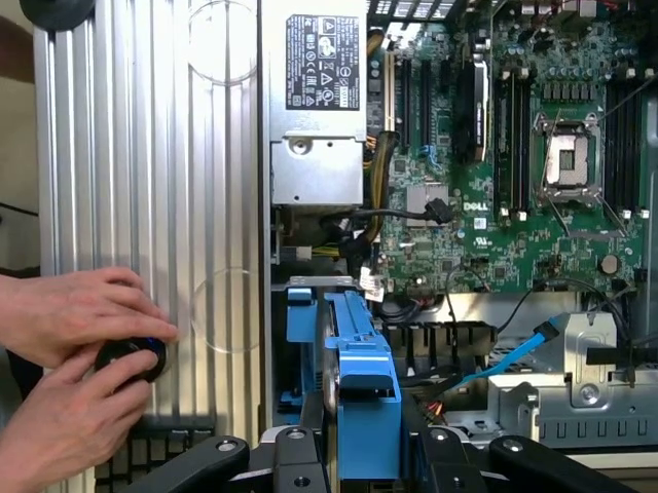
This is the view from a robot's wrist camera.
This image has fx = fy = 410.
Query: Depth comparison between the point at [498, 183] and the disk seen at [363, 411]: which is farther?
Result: the point at [498, 183]
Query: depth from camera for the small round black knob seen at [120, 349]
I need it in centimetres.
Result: The small round black knob seen at [120, 349] sits about 39.2 centimetres away.
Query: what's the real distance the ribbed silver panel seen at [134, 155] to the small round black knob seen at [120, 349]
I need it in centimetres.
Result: That's roughly 20.8 centimetres.
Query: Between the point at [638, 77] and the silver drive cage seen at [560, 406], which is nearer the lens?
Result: The silver drive cage seen at [560, 406] sits closer.
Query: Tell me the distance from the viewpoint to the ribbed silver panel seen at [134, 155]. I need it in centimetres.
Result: It's about 44.3 centimetres away.
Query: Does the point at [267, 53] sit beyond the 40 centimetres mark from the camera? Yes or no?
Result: No
